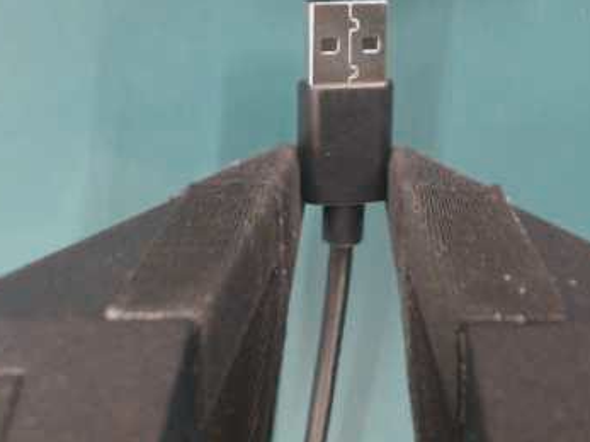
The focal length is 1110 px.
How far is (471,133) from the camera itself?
0.251 metres

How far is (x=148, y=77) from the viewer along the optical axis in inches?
9.13

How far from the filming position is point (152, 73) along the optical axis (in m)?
0.232

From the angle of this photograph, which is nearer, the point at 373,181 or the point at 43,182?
the point at 373,181

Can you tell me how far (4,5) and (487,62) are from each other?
105 mm

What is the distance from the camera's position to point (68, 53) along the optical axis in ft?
0.747

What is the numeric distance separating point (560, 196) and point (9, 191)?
0.411 ft

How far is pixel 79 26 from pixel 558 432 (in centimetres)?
17.1

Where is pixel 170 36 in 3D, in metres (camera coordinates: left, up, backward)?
(0.026, 0.038, -0.230)

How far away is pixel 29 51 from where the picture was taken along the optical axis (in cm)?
22.6

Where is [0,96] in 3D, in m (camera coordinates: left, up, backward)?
(0.060, 0.026, -0.228)

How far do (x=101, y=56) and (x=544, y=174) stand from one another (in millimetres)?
105

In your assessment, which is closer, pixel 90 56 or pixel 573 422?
pixel 573 422

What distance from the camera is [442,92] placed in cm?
24.7

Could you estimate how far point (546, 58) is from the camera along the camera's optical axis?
0.819 ft

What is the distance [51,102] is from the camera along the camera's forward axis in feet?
0.755

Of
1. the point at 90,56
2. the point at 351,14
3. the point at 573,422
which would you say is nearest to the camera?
the point at 573,422
